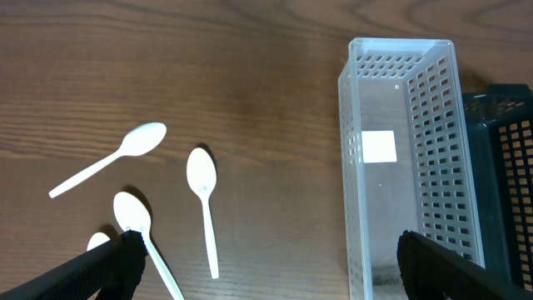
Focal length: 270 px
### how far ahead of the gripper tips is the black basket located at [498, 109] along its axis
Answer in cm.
Approximately 27.6 cm.

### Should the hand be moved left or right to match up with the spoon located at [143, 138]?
Left for the spoon located at [143, 138].

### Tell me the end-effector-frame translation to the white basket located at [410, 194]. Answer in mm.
The fingertips will meet the white basket located at [410, 194] after a gripper-frame move of 198 mm right, 149 mm down and 241 mm forward.

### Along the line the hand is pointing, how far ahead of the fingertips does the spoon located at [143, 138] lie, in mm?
About 265 mm.

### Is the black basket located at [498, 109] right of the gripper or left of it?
I'm going with right.

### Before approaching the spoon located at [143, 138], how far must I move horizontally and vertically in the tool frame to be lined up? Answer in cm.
To center the spoon located at [143, 138] on the tool axis, the gripper moves 17.0 cm left and 7.5 cm down.

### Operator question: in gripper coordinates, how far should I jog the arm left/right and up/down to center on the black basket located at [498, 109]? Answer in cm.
To center the black basket located at [498, 109] on the tool axis, the gripper moves 30.8 cm right and 3.7 cm down.

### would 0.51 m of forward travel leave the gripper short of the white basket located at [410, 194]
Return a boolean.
False

